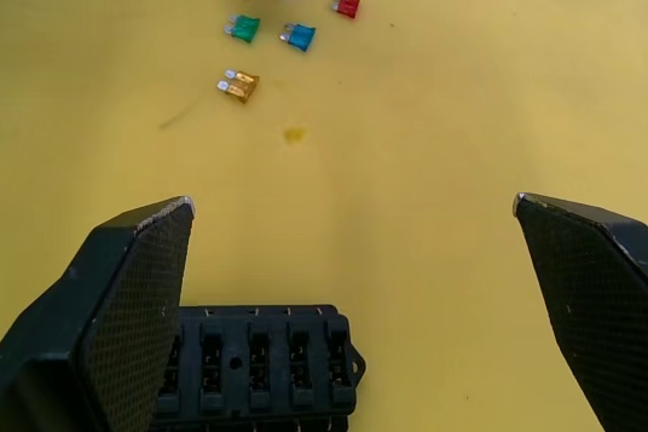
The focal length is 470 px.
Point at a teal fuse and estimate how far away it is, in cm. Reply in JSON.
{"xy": [298, 34], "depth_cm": 29.1}
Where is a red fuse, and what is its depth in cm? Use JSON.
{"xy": [346, 4], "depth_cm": 31.4}
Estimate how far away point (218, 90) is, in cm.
26.2
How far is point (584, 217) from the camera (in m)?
0.08
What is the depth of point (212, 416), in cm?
16.4
